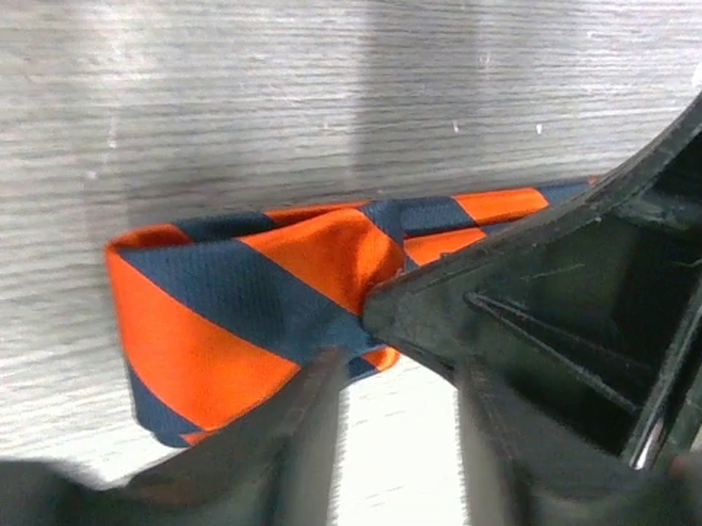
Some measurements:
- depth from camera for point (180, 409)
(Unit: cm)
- The camera is 15 cm from point (180, 409).
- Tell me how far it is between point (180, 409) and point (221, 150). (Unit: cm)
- Best guess: 7 cm.
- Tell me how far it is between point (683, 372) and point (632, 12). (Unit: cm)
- approx 16 cm
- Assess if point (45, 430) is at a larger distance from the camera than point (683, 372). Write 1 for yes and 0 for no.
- 1
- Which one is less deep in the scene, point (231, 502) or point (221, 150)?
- Point (231, 502).
